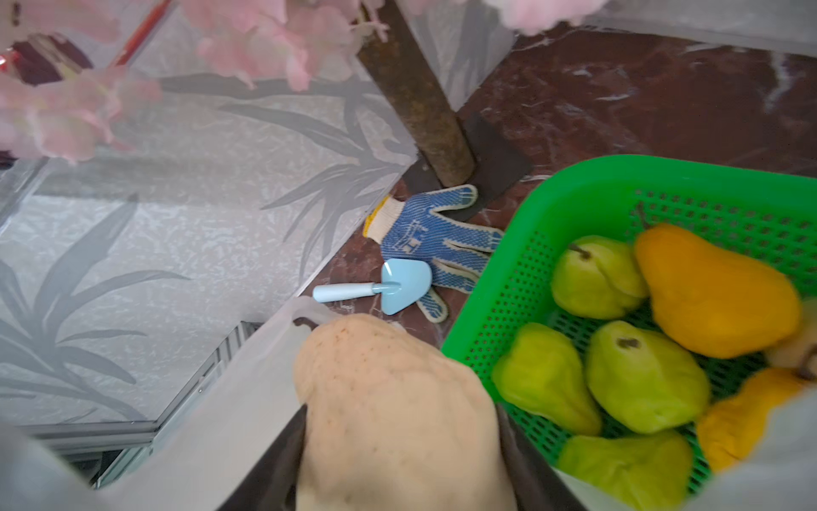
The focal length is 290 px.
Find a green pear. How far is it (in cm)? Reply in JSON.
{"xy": [597, 284], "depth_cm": 22.0}
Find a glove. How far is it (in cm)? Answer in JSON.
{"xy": [412, 233], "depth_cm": 41.4}
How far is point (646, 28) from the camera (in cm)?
34.5
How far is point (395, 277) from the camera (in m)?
0.396
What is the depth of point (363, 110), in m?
0.454
